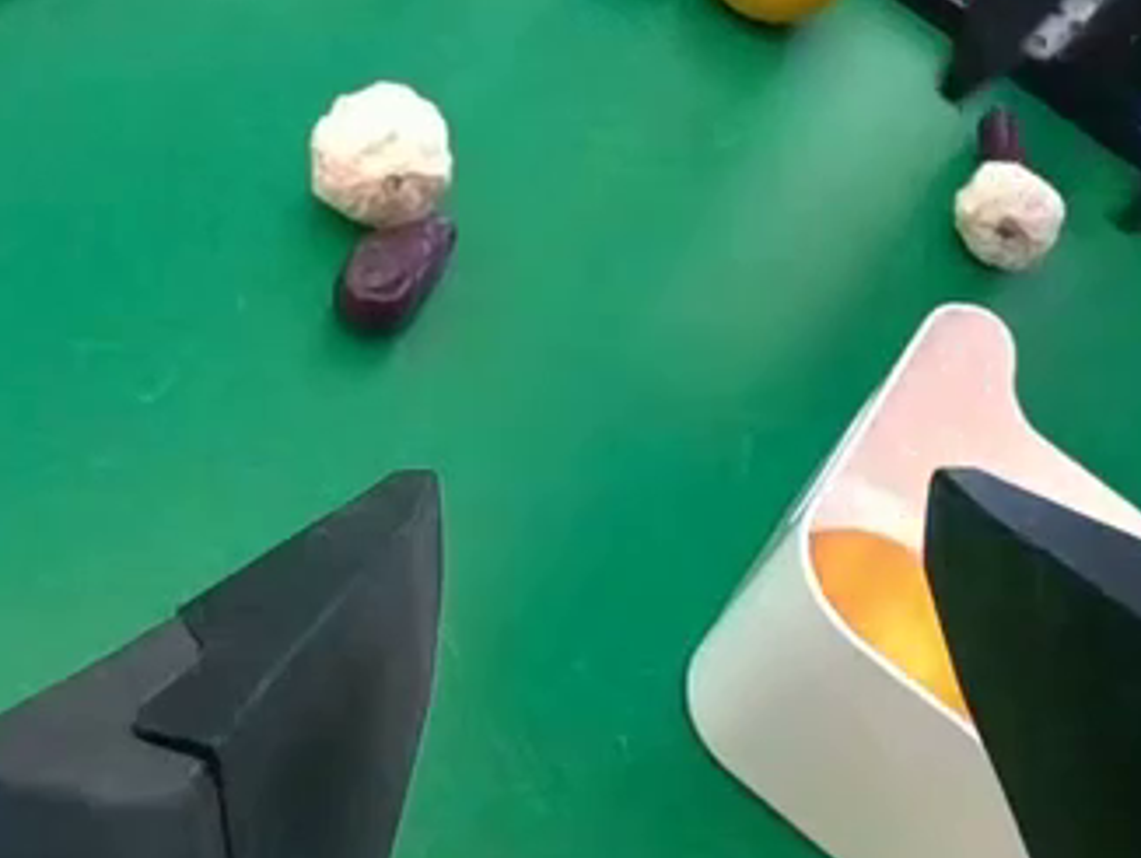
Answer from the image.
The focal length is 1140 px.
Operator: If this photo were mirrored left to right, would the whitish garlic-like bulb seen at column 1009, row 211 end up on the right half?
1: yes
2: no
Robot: 2
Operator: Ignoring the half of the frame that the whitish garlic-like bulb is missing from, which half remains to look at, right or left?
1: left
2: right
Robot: 2
